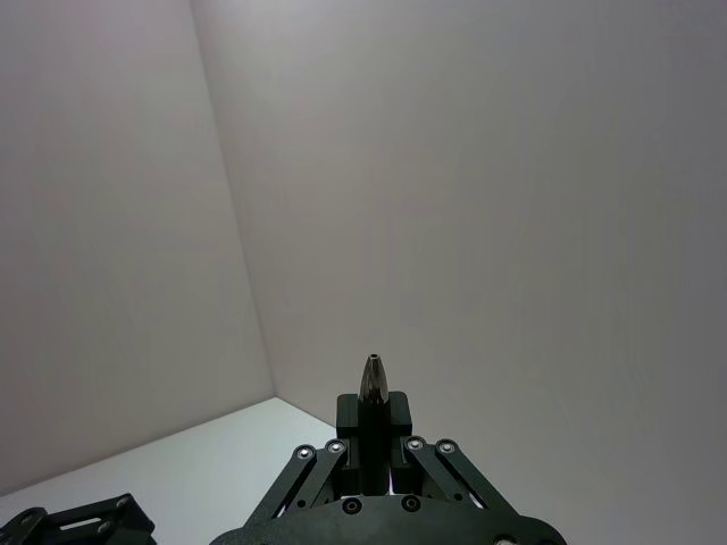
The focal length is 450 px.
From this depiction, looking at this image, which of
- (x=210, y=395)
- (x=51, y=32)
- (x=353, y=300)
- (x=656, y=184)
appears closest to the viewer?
(x=656, y=184)

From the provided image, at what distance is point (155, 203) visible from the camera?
829 mm

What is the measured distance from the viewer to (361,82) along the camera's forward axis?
480 mm

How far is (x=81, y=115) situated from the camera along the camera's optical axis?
2.487 ft

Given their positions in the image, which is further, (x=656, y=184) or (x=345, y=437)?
(x=656, y=184)

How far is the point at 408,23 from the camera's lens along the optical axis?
1.324 feet

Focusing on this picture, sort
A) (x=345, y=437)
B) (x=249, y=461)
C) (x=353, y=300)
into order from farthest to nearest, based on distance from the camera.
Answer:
(x=249, y=461)
(x=353, y=300)
(x=345, y=437)

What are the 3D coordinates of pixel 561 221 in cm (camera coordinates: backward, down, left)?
(-32.3, -3.7, -14.6)

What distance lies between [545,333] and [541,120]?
16.3 centimetres

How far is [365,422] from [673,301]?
0.23 m

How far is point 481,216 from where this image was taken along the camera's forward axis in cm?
38.6

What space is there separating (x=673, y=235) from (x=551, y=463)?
0.729 ft

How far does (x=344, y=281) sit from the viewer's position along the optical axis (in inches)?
23.99

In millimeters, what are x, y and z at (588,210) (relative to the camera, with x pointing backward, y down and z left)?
(-304, -43, -156)

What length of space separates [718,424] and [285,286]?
0.63 meters

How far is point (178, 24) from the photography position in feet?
2.74

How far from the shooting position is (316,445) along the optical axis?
677 mm

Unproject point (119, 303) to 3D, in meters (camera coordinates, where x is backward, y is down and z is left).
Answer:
(-0.803, 0.056, 0.435)

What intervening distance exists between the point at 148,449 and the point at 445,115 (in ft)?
2.49

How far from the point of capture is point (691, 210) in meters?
0.25

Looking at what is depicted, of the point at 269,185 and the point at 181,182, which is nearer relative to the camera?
the point at 269,185

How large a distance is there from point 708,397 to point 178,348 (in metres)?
0.82

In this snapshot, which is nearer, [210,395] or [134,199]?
[134,199]
